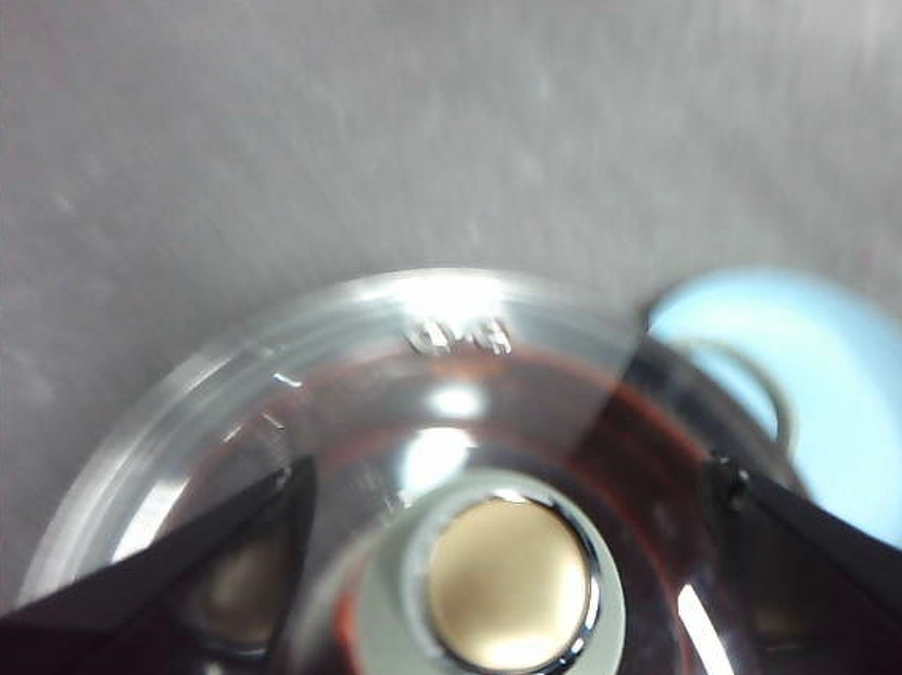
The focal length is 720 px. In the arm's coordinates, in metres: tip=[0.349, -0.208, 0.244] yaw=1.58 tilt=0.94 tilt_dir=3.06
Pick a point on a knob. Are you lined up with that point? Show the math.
Knob: pixel (508, 587)
Where the gripper would land if lowered straight down: (492, 539)
Offset right in the picture ≈ 0.004 m
Offset up in the picture ≈ -0.011 m
Picture right, in the arm's axes = (cos(yaw), sin(yaw)) = (cos(1.58), sin(1.58)) = (-0.009, 1.000)
Picture up, in the arm's axes = (-sin(yaw), cos(yaw)) = (-1.000, -0.009)
Move = offset right × picture right + offset up × picture up = 0.004 × (-0.009, 1.000) + (-0.011) × (-1.000, -0.009) = (0.011, 0.004) m
New position = tip + move = (0.349, -0.208) + (0.011, 0.004) = (0.360, -0.204) m
Distance to move = √(0.011² + 0.004²) = 0.012 m
Lined up (within 0.02 m)? 0.012 < 0.02, so yes
